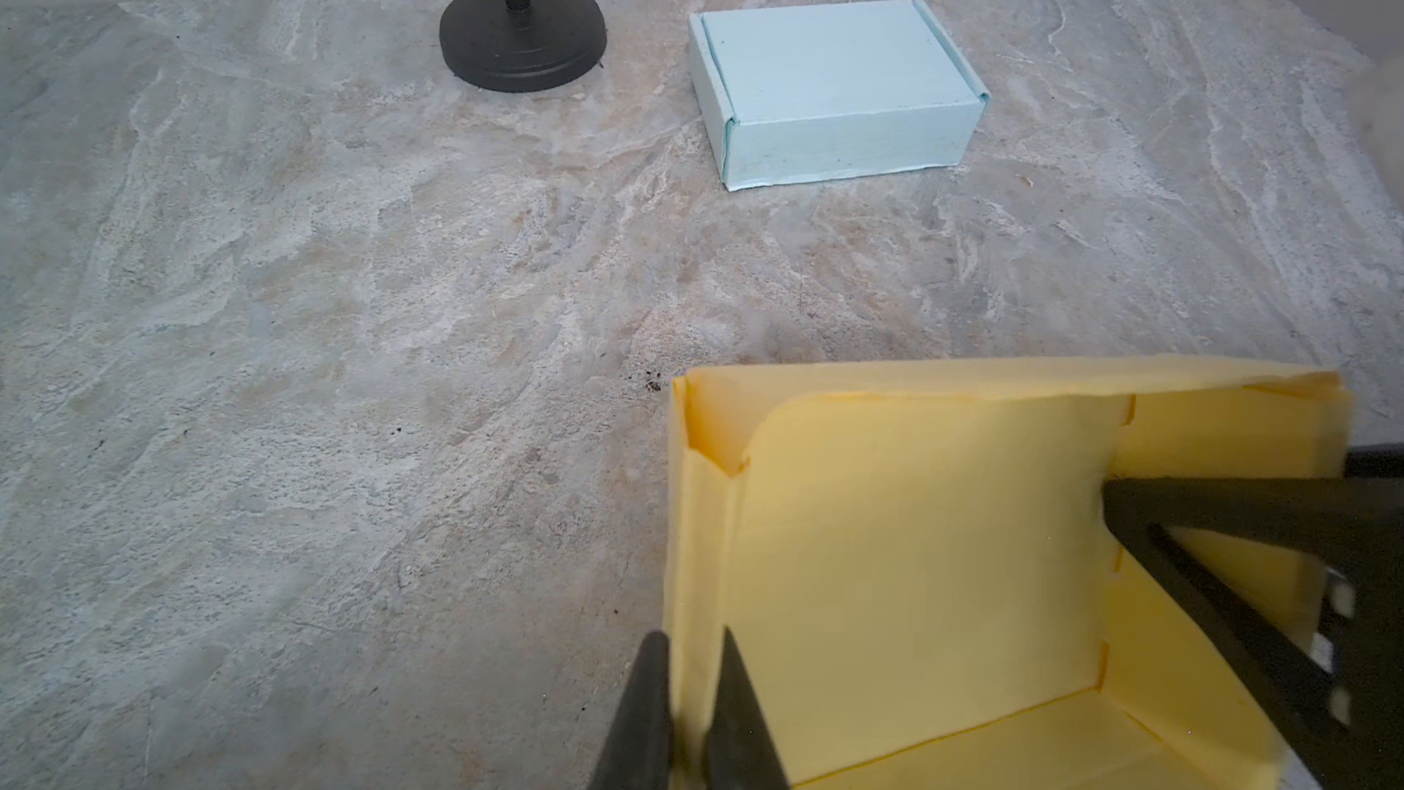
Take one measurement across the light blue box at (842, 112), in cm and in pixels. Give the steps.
True span ≈ 11.1 cm
Endpoints: (831, 4), (850, 177)
Span in the image = sqrt((850 - 831)^2 + (177 - 4)^2) = 174 px
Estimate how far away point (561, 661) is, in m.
0.202
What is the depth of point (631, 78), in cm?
38.5
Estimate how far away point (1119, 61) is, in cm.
41.6
